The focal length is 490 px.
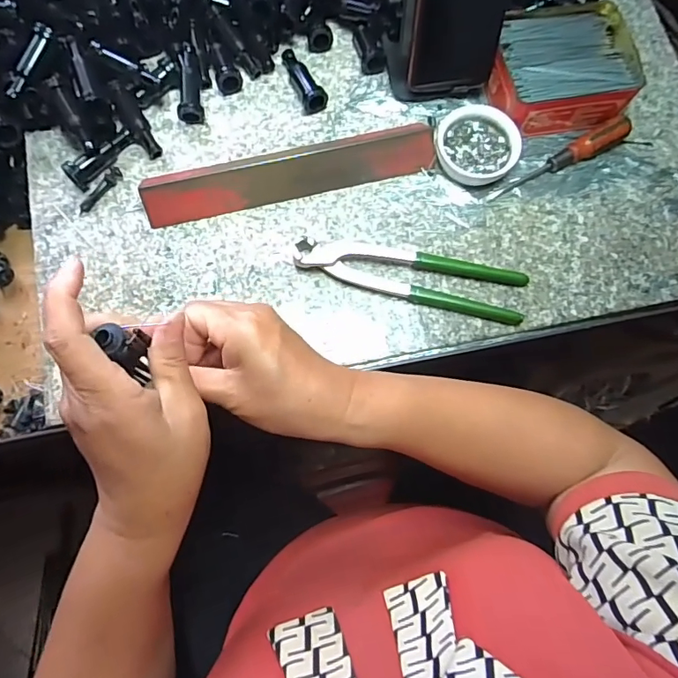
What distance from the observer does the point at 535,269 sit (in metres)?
0.445

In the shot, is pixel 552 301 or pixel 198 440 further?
pixel 552 301

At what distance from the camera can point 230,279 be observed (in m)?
0.427

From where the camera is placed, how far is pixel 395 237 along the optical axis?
0.444 m

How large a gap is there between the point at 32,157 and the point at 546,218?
0.476 meters

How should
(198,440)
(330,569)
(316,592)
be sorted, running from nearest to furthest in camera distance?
(198,440) → (316,592) → (330,569)

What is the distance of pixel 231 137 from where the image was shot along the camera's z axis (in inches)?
18.35

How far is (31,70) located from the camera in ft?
1.387

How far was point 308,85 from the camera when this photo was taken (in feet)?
1.517

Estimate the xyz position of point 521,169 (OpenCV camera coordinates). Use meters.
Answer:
(0.172, -0.159, 0.469)

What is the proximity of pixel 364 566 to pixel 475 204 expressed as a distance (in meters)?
0.326

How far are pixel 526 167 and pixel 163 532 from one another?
432mm

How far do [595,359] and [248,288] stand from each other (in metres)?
0.776

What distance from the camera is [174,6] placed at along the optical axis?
0.458 metres

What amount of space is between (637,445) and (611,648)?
0.160 meters

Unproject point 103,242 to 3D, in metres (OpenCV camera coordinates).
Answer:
(-0.206, -0.084, 0.431)

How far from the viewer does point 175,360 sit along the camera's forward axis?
26.4 cm

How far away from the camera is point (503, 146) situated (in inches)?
18.07

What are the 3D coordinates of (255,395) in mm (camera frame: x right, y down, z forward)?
(-49, 33, 286)

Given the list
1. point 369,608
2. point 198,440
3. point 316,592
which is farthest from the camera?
point 316,592

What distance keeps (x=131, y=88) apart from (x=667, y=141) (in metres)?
0.511

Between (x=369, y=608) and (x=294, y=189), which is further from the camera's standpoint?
(x=294, y=189)
